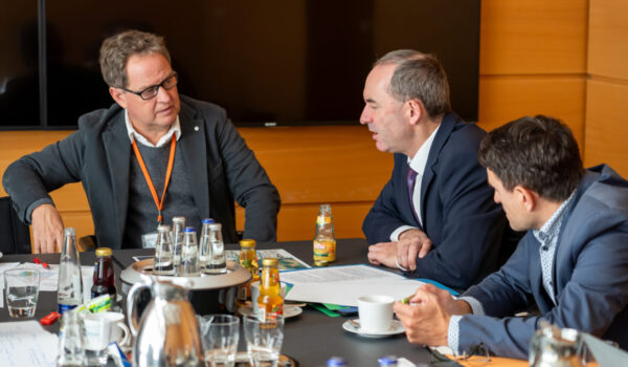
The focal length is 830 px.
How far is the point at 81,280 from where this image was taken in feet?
7.00

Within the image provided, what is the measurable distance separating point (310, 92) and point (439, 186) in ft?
6.46

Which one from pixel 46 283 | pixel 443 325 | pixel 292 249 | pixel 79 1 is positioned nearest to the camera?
pixel 443 325

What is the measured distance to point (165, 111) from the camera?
329 cm

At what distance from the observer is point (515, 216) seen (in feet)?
6.88

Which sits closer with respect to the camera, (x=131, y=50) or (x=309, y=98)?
(x=131, y=50)

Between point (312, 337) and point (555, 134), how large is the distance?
2.49ft

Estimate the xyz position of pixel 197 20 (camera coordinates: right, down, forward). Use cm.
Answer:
(-62, -86, 439)

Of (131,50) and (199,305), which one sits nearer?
(199,305)

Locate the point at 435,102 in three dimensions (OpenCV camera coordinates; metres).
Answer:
(0.42, -0.28, 2.88)

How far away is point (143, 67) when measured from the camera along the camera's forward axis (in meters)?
3.29

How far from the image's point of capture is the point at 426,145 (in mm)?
2914

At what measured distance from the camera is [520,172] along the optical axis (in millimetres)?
2020

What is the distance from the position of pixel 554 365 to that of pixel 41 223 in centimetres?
210

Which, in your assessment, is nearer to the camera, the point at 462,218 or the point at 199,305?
the point at 199,305

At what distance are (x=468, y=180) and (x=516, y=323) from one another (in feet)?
2.93

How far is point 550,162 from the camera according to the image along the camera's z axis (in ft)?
6.56

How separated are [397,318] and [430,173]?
32.4 inches

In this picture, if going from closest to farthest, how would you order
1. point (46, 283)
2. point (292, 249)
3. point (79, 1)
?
point (46, 283) < point (292, 249) < point (79, 1)

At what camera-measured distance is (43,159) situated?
11.1 ft

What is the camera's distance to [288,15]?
4.50 meters

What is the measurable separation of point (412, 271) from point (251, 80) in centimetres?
220

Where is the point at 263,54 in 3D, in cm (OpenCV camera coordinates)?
(-28, -70, 450)
